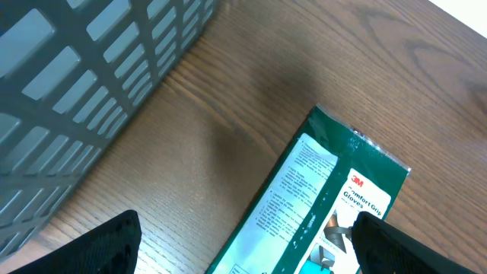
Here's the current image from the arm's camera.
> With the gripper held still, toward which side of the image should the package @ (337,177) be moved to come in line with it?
Left
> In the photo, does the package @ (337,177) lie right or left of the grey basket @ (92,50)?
Right
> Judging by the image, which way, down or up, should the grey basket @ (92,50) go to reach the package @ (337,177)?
Down
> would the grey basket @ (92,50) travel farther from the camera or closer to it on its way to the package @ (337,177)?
Farther
